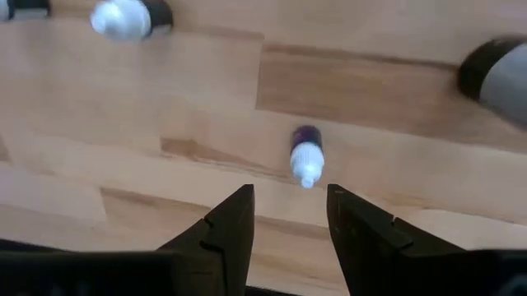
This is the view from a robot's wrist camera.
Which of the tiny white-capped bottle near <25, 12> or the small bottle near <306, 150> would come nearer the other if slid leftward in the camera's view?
the small bottle
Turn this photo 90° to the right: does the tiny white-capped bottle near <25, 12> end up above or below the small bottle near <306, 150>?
above
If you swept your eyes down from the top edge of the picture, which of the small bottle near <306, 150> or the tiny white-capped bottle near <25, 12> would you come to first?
the tiny white-capped bottle
